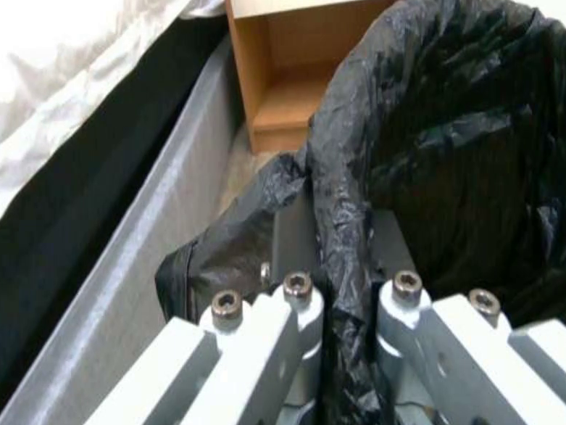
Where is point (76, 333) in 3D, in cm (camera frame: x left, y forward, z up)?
(25.7, 44.9, -11.3)

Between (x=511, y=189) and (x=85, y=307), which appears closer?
(x=511, y=189)

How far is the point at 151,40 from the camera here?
0.550m

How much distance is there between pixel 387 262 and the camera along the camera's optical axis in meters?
0.107

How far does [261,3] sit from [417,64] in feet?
2.262

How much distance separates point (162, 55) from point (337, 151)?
0.630 m

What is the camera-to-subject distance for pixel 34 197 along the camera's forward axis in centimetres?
40.2

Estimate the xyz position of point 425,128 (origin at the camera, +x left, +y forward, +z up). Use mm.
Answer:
(-69, 169, 31)

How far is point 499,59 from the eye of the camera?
0.508 feet

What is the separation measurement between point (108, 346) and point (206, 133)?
0.388m

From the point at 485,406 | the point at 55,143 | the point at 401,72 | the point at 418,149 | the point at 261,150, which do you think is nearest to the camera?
the point at 485,406

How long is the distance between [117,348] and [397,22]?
496 mm

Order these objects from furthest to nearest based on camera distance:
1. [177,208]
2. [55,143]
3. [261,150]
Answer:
[261,150]
[177,208]
[55,143]

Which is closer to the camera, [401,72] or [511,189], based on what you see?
[401,72]

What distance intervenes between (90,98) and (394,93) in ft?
1.331

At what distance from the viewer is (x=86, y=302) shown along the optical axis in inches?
18.48

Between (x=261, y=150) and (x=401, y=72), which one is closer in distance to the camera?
(x=401, y=72)

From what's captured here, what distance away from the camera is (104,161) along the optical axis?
512 mm

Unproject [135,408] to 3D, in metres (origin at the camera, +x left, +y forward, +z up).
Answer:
(0.028, 0.068, -0.028)

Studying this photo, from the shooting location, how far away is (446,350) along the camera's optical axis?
78 mm

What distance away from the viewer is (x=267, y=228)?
14.0 cm

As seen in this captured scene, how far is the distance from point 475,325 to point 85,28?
0.467 metres

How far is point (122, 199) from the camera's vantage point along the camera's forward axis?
1.819 feet
